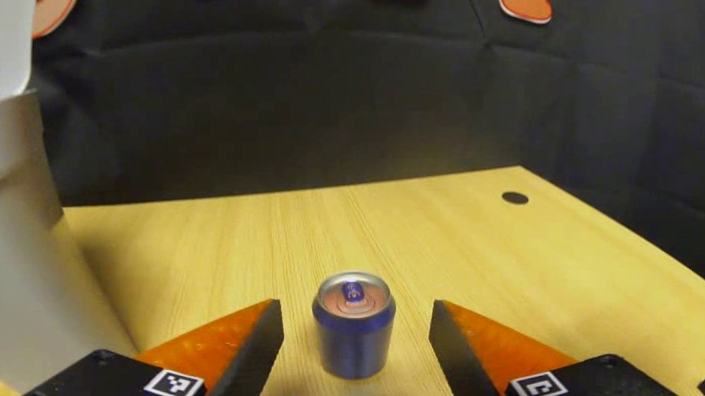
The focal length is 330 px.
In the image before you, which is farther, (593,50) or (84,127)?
(593,50)

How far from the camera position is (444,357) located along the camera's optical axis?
12.7 cm

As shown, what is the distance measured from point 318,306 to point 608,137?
3.031ft

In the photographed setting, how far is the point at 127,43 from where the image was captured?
0.33 m

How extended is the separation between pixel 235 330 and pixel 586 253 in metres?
0.49

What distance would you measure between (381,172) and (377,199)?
0.07 metres

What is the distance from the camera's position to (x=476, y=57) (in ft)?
1.61

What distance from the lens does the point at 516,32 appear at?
1.557 ft

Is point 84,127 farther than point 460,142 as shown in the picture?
No

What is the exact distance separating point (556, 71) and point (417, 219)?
1.628ft

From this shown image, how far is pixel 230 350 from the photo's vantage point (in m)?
0.10

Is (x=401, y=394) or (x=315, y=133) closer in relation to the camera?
(x=401, y=394)

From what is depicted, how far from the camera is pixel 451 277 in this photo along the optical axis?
0.37 metres

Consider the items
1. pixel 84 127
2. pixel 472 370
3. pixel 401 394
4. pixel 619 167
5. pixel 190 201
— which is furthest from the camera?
pixel 619 167

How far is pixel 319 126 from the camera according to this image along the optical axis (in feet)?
1.65

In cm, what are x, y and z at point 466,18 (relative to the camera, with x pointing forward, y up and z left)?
(43.7, 34.0, -19.5)

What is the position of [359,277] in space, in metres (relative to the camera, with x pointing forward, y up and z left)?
(0.236, -0.068, -0.005)

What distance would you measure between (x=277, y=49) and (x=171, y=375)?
453 millimetres

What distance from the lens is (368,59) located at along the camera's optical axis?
455 millimetres

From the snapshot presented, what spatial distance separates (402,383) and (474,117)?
52.8 centimetres

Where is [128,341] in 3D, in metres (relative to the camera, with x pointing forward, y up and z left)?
(0.251, -0.183, 0.238)

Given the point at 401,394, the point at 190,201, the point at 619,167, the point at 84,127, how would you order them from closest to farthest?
the point at 401,394
the point at 84,127
the point at 190,201
the point at 619,167

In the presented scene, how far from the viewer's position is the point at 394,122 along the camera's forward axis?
53.5 cm
